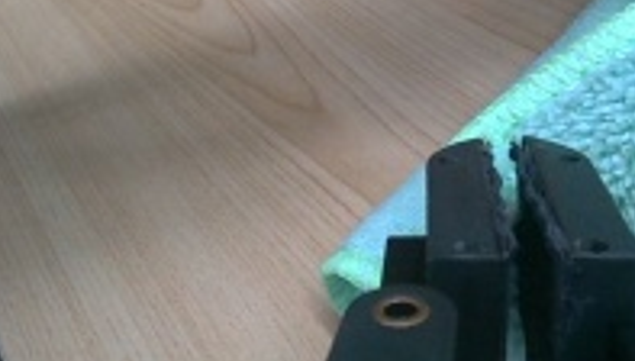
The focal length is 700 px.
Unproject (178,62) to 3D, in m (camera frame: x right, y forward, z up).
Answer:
(-0.044, 0.240, 0.039)

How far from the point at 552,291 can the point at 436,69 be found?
13.4 cm

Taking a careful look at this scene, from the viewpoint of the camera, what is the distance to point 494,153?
0.329 ft

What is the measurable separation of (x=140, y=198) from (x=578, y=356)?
15.4cm

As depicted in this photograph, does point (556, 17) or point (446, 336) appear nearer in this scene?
point (446, 336)

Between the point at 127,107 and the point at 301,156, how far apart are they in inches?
2.68

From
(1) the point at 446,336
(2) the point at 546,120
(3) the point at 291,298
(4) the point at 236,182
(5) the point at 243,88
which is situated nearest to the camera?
(1) the point at 446,336

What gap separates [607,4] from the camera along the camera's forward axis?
188mm

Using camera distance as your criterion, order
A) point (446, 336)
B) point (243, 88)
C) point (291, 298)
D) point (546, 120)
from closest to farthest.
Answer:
point (446, 336) < point (546, 120) < point (291, 298) < point (243, 88)

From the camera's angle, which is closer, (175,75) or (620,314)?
(620,314)

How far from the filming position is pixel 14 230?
0.692 feet

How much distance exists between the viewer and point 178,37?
0.250m

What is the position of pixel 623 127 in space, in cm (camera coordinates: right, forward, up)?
(4.8, 10.3, 0.8)

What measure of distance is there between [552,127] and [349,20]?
135 millimetres

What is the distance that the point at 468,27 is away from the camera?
0.208 meters

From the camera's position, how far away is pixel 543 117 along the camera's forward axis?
0.104 m

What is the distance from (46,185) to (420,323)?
0.578 ft

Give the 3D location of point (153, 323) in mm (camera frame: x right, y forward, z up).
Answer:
(-37, 175, -34)

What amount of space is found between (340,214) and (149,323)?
51 mm

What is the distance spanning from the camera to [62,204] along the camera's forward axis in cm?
21.2

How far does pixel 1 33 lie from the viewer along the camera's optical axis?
28.5 cm

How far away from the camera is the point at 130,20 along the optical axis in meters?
0.265

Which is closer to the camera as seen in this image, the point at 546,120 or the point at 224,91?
the point at 546,120
